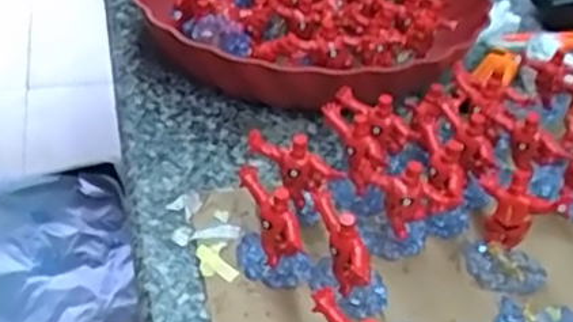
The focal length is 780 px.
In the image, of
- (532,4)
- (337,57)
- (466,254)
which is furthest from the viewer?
(532,4)

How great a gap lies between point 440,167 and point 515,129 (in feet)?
0.180

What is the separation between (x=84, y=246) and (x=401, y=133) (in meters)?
0.970

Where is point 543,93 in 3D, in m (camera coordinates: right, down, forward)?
(0.160, -0.044, 0.518)

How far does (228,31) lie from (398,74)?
0.106 metres

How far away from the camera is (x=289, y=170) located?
39.7 centimetres

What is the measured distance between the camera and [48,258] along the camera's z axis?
126.5 centimetres

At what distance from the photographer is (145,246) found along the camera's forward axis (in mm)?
400

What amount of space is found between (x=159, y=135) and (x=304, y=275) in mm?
143

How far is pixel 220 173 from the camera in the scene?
451 mm

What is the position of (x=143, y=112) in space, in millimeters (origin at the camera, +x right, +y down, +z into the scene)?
(-92, -31, 493)

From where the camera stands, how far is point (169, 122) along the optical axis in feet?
1.600

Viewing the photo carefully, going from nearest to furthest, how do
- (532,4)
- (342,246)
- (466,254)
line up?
(342,246)
(466,254)
(532,4)

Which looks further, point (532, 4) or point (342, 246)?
point (532, 4)

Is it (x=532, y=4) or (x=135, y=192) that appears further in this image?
(x=532, y=4)

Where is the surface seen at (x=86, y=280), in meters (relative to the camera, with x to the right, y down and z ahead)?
(-0.321, 0.192, 1.224)

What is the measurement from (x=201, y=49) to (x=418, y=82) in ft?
0.445

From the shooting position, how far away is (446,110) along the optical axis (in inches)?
17.28

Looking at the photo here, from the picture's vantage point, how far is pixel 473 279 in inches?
15.65

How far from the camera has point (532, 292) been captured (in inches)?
15.21

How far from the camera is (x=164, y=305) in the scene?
370mm

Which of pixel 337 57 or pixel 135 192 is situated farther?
pixel 337 57
